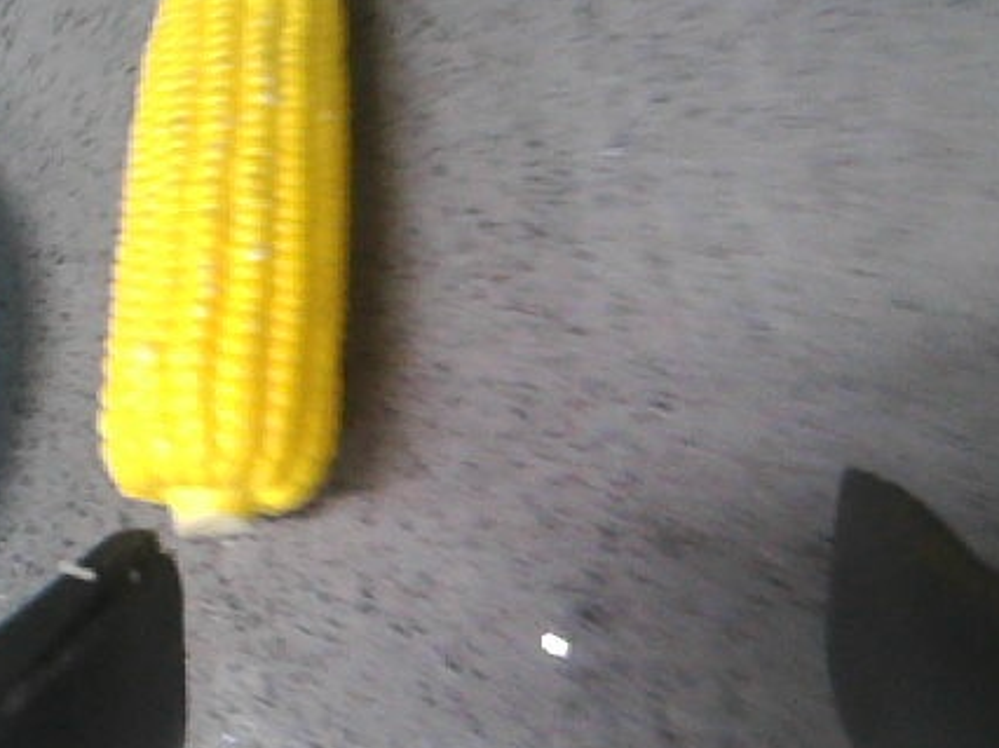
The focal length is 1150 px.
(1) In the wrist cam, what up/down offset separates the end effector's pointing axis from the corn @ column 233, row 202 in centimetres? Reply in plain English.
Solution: Viewed through the wrist-mounted camera, the corn @ column 233, row 202 is displaced vertically from the gripper's boresight by 0.4 centimeters up.
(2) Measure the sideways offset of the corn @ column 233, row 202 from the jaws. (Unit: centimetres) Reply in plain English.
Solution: The arm's lateral step to align the jaws with the corn @ column 233, row 202 is 5.7 centimeters to the left.
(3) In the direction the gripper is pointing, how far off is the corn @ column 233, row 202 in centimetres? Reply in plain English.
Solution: Only counting the approach direction, the corn @ column 233, row 202 is forward of the fingertip plane by 13.3 centimeters.
